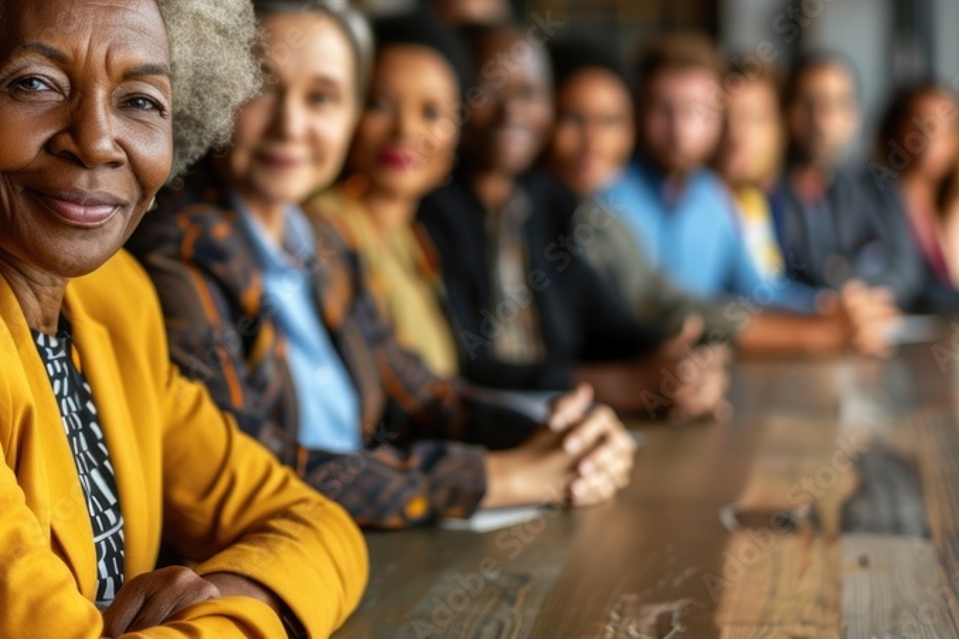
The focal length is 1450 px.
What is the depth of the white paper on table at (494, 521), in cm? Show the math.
Edge pixels: (441, 522), (545, 514)
Physical size ≈ 11.7 cm
Apparent size = sqrt((545 - 441)^2 + (522 - 514)^2) = 104 px
Depth = focal length * physical size / apparent size = 1450 * 11.7 / 104 = 163.1 cm
